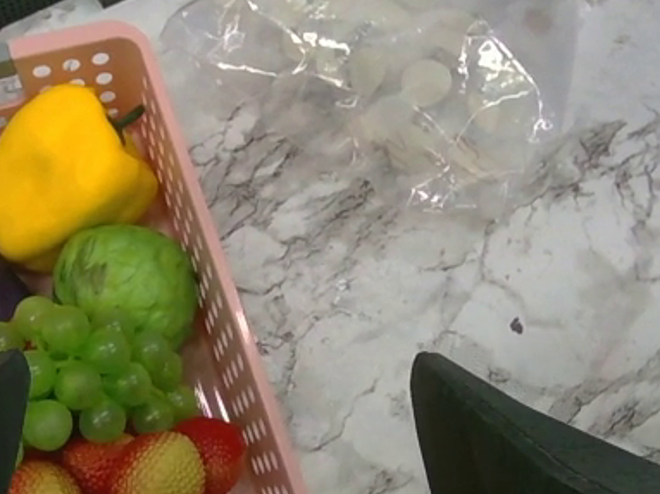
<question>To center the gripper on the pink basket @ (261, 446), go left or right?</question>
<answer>right</answer>
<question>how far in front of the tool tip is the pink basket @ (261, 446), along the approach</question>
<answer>~5.7 centimeters</answer>
